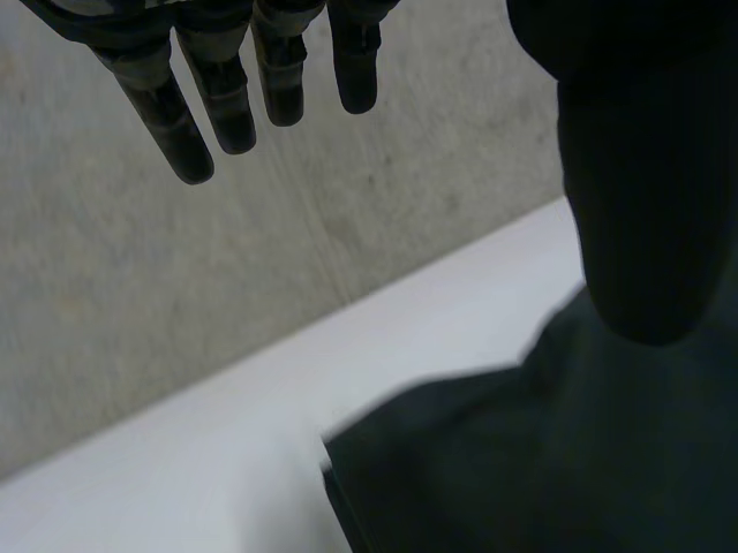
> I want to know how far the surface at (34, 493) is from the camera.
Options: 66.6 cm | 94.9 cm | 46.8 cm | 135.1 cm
46.8 cm
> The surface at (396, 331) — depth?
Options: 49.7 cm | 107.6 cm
49.7 cm
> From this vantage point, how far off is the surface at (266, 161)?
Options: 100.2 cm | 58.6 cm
58.6 cm
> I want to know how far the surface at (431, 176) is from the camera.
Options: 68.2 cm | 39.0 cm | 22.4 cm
68.2 cm
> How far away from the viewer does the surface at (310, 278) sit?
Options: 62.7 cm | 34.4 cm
62.7 cm
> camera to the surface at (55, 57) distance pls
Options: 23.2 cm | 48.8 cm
48.8 cm
